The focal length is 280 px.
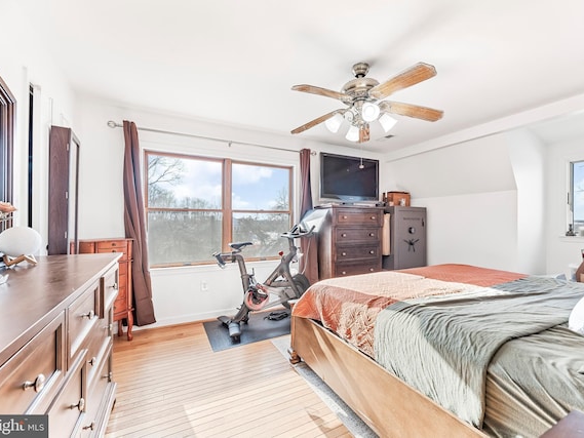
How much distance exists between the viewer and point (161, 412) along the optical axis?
191cm

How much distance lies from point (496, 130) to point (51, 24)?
4264mm

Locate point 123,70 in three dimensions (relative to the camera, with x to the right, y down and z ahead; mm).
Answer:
(-1403, -1247, 2435)

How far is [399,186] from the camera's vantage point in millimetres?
5022

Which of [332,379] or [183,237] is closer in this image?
[332,379]

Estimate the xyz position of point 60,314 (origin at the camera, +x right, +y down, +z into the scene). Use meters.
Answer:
(-0.68, 0.28, 0.86)

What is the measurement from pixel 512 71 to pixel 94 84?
3.66 metres

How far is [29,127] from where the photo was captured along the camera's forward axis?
1898mm

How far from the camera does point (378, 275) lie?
8.66 feet

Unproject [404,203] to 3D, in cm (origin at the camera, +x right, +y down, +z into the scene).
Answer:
(194, -26, 472)

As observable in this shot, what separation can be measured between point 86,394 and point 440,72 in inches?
120

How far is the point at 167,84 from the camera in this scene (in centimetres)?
266

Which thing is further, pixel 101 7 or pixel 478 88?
pixel 478 88

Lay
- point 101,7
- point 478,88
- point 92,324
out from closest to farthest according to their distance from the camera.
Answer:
1. point 92,324
2. point 101,7
3. point 478,88

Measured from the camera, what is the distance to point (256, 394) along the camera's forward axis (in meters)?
2.08

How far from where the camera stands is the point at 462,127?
3.58 meters

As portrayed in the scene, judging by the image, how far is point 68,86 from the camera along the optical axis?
2689 mm

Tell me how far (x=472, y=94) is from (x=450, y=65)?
0.71m

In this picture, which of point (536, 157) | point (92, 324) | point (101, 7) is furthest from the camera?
point (536, 157)

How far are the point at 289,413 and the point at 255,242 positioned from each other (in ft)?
8.00

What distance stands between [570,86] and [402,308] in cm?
268

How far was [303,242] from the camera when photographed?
159 inches

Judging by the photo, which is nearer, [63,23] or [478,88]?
[63,23]
